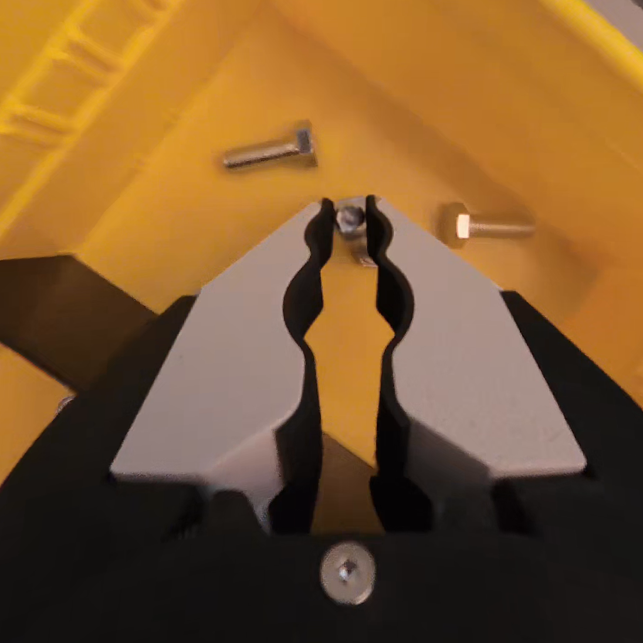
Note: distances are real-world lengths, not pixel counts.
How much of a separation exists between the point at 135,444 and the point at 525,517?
2.11 inches

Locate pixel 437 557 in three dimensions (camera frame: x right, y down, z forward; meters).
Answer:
(0.013, 0.025, 0.055)

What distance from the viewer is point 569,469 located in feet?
0.217

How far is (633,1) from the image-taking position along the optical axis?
0.175m

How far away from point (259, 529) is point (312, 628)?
0.014 metres

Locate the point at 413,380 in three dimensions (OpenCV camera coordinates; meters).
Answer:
(0.015, 0.009, 0.078)

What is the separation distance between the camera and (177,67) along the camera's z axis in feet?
0.522

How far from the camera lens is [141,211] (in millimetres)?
195

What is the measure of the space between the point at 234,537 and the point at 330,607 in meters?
0.013

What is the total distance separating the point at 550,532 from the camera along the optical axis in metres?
0.060

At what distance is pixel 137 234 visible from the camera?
197 millimetres

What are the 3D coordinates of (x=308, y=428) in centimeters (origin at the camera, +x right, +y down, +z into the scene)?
(-0.2, 1.6, 8.0)

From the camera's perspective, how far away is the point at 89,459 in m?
0.072

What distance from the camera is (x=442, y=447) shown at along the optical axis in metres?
0.070

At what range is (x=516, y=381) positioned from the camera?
7.7 cm
